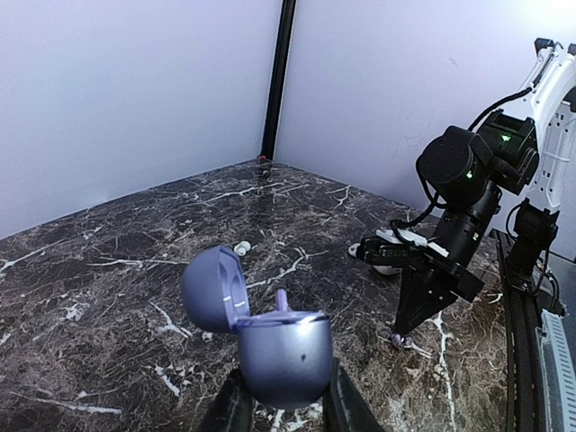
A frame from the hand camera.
(1) Estimate the camera's range to the lavender charging case at (x=274, y=355). In m, please. A rough figure will do. Just the number.
Solution: 0.07
(2) Which one is more in the foreground, the surface at (x=409, y=204) or the surface at (x=218, y=416)?
Solution: surface at (x=218, y=416)
(3) What's the range from the camera to the surface at (x=145, y=28) (m)? A rough figure will do. Just the number.
Solution: 0.49
(4) Who's farther from the camera here, the surface at (x=103, y=256) or the surface at (x=141, y=154)?
Solution: surface at (x=141, y=154)
(5) Where along the depth axis is the surface at (x=490, y=187), counting from the camera (m)? A rough figure will do. Just the number.
Solution: 0.29
(6) The surface at (x=187, y=249) — depth (m)? A rough figure will do. Just the number.
Solution: 0.44
